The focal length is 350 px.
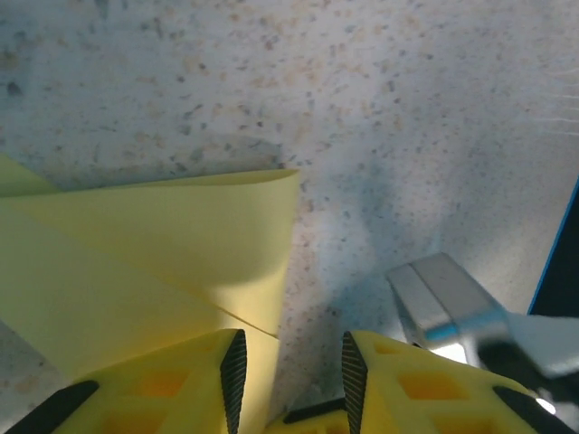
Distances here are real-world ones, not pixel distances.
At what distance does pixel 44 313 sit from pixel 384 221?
0.130 m

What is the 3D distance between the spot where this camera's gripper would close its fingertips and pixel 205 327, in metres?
0.027

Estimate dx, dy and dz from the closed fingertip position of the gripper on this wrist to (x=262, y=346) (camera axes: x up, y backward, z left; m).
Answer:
(-0.012, -0.030, 0.011)

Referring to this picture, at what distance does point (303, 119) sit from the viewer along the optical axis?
0.358 feet

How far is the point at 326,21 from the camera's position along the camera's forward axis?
103 mm

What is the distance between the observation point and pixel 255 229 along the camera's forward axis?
10.2cm

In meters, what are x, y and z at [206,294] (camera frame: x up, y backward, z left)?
(-0.022, -0.099, 0.023)

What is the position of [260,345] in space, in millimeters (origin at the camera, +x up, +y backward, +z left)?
(-45, -122, 10)

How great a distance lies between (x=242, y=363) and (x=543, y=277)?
0.618 m

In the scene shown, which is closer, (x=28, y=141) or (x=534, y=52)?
(x=28, y=141)

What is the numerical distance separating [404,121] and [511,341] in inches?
3.65

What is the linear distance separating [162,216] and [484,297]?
0.091 meters

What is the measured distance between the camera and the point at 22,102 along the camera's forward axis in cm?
6.3

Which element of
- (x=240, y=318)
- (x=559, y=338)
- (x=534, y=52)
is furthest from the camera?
(x=534, y=52)

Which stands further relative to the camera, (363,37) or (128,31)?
(363,37)

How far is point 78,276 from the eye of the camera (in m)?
0.075

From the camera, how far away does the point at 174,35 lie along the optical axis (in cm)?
7.6

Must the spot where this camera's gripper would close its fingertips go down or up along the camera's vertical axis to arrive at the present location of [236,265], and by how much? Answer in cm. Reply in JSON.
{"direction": "up", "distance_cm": 2.0}

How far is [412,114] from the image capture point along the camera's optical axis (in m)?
0.150

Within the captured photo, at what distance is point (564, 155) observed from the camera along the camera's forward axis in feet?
1.242

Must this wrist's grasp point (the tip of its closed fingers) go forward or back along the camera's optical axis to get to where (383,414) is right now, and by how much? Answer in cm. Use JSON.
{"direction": "back", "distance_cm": 3.7}

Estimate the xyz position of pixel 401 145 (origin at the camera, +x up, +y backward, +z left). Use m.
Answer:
(0.031, -0.151, -0.048)

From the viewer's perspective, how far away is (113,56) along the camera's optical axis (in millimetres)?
70

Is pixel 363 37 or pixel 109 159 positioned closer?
pixel 109 159

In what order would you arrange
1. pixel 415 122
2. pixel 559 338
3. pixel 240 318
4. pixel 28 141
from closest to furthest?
pixel 28 141 < pixel 559 338 < pixel 240 318 < pixel 415 122

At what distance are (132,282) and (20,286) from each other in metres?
0.022
